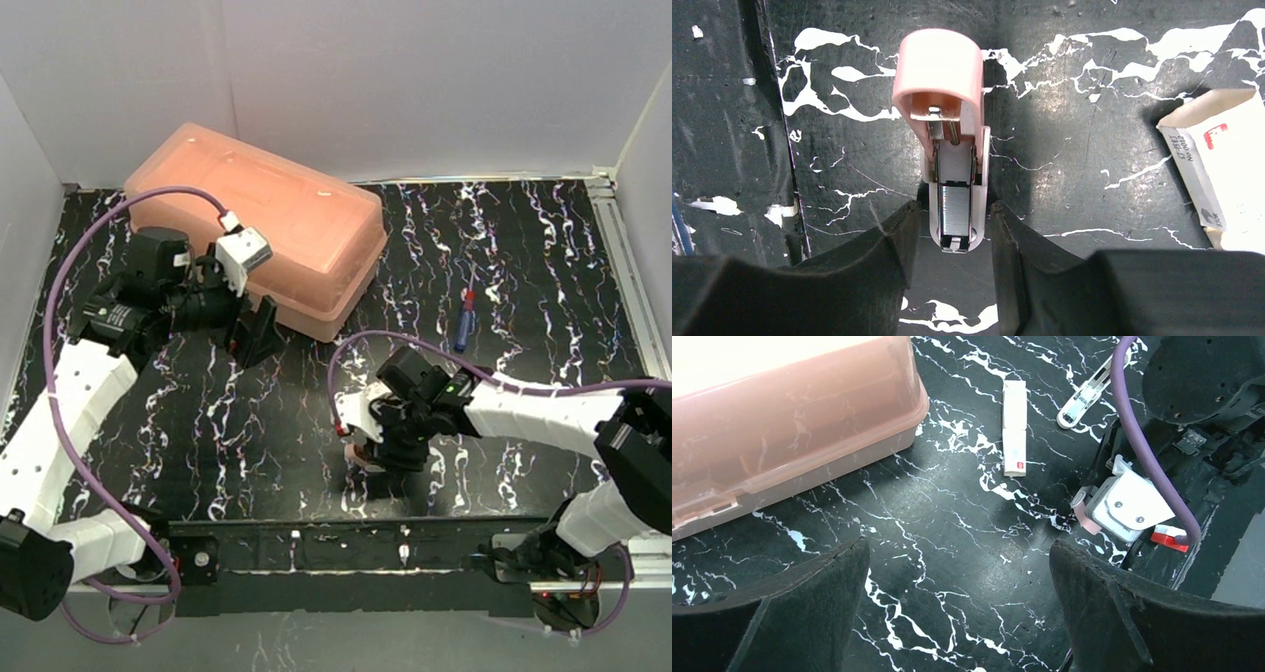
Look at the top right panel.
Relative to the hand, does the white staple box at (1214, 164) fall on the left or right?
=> right
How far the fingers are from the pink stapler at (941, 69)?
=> 9.1 cm
